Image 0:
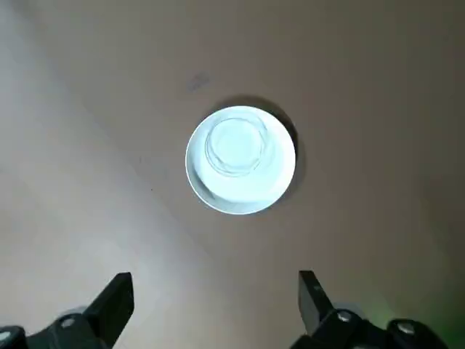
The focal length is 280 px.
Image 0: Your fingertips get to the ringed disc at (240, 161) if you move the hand 1.9 cm to the right, 4.1 cm up and 33.6 cm forward.
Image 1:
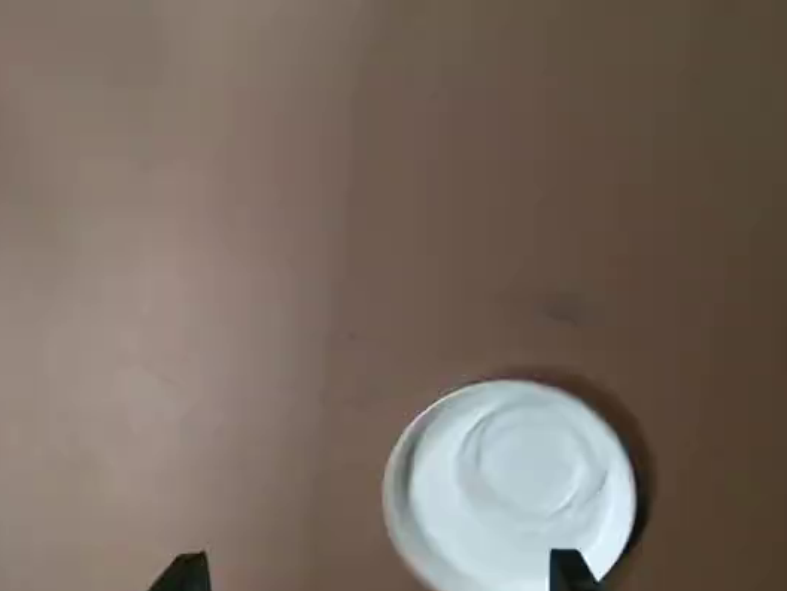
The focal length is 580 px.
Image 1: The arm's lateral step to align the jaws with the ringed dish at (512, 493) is 8.2 cm to the right.
